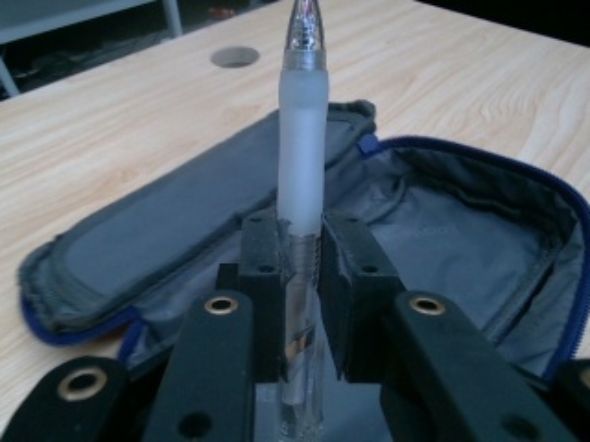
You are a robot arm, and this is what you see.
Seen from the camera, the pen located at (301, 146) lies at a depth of 0.098 metres.
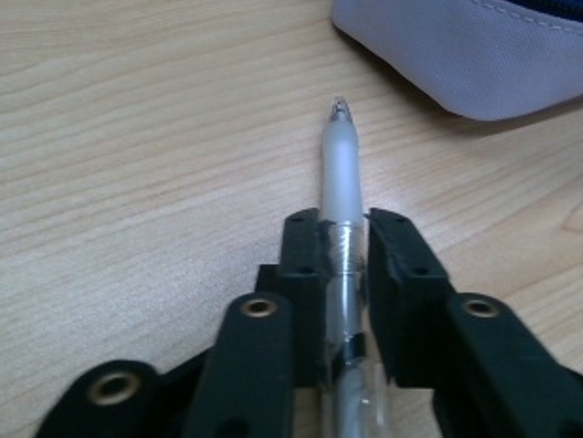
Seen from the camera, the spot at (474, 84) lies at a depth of 0.129 metres.
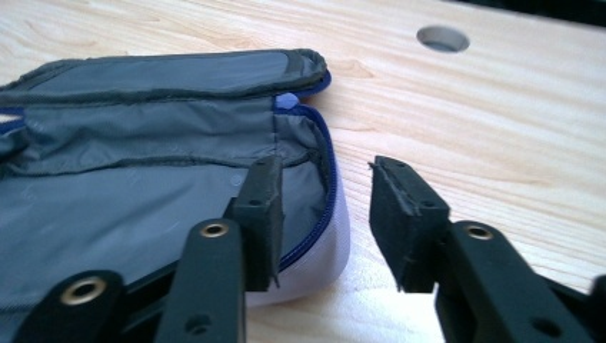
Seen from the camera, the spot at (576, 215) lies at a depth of 0.181 metres.
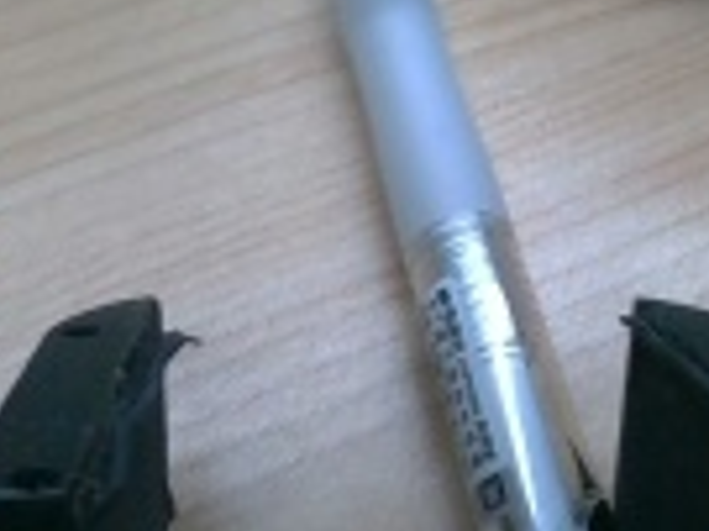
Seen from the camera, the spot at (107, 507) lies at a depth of 0.073 metres.
